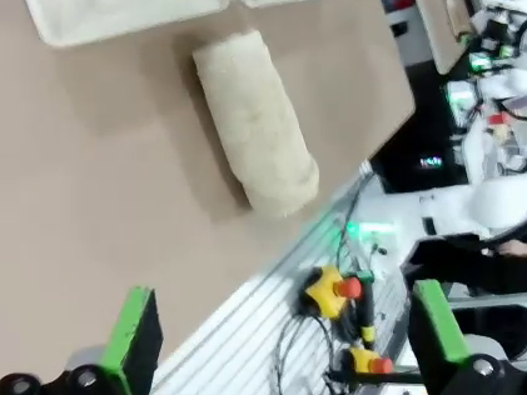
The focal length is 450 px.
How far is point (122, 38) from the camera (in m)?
0.432
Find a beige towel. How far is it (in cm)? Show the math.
Location: (269, 156)
Endpoints: (222, 41), (293, 213)
Span in the image = √((293 − 222)² + (213 − 41)²) = 186 px
Physical span ≈ 20.3 cm
Distance = focal length × physical span / span in the image = 450 × 20.3 / 186 = 49.1 cm
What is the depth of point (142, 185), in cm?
42.8
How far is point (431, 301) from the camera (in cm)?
12.1
